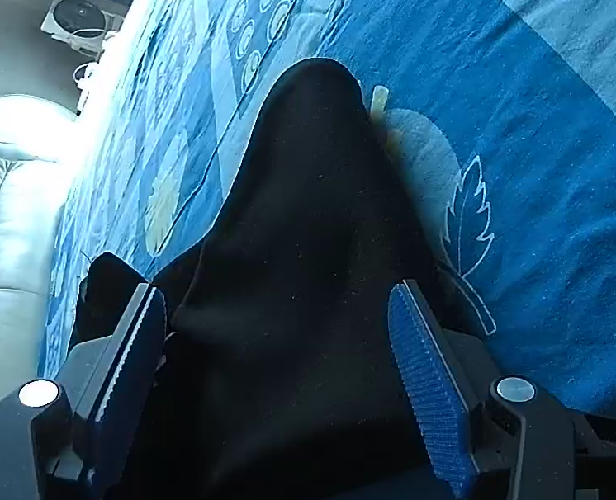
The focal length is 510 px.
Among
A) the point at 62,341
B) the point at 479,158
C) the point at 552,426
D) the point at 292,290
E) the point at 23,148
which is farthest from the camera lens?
the point at 23,148

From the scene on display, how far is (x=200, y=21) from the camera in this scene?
0.565m

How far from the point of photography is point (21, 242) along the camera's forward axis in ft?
4.940

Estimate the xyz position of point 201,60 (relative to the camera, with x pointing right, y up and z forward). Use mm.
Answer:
(-115, 201, 506)

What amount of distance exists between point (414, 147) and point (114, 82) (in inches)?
50.33

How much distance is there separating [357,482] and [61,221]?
1.660 m

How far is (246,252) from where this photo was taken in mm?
226

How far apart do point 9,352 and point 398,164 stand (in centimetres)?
144.0

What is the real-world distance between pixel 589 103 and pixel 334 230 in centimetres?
9.5

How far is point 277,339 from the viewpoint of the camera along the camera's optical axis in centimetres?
19.5

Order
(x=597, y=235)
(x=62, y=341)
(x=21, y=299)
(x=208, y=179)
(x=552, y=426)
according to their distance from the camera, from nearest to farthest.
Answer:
(x=552, y=426) → (x=597, y=235) → (x=208, y=179) → (x=62, y=341) → (x=21, y=299)

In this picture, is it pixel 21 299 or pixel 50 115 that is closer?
pixel 21 299

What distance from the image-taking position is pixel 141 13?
116.8 cm

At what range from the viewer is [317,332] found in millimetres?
177

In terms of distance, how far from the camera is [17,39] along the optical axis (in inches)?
97.55

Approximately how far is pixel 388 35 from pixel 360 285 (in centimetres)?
12.3

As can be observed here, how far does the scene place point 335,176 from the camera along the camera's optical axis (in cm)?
18.1

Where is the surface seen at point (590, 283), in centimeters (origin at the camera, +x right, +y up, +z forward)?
(7.5, -1.1, 12.0)

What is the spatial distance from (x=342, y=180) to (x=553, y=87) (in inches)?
3.15

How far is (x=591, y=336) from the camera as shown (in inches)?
4.63

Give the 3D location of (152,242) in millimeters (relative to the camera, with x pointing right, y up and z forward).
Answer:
(-157, 5, 497)

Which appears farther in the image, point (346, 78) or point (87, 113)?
point (87, 113)
